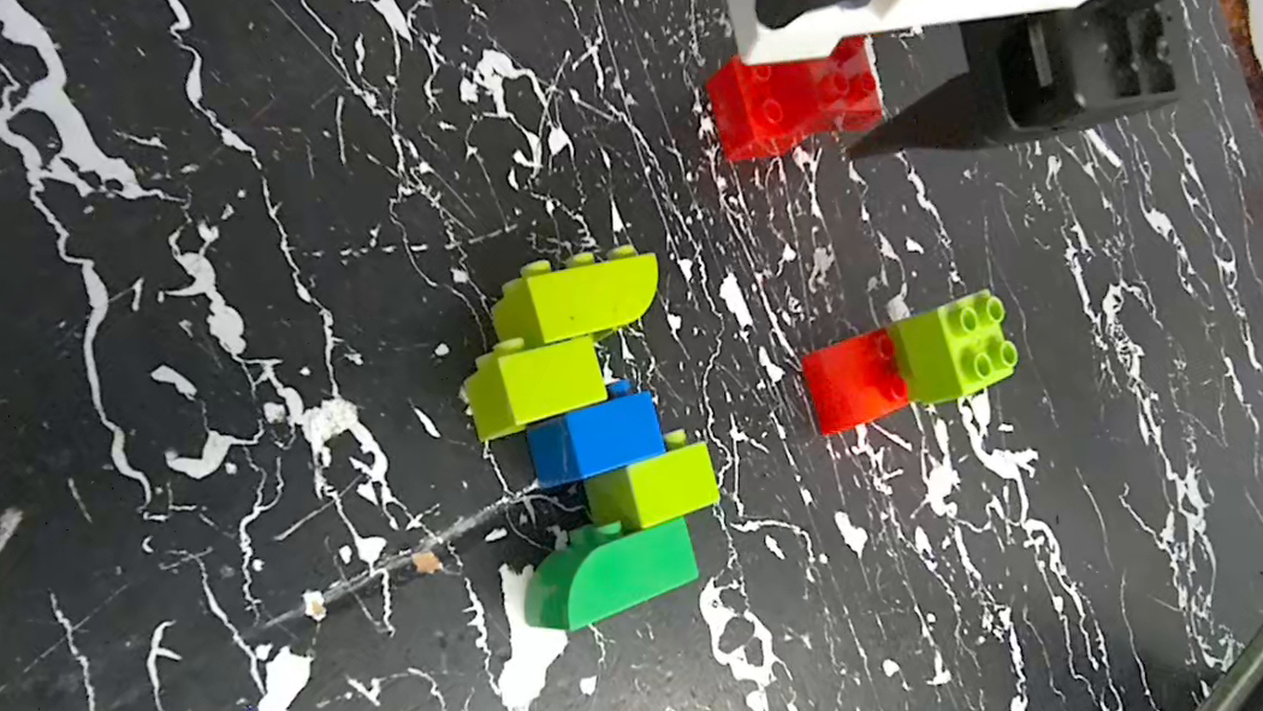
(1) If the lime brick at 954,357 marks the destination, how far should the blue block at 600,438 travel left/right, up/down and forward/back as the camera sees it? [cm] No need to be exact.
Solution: 12 centimetres right, 3 centimetres up, 5 centimetres forward
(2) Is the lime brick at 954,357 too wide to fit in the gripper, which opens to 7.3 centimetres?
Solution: no
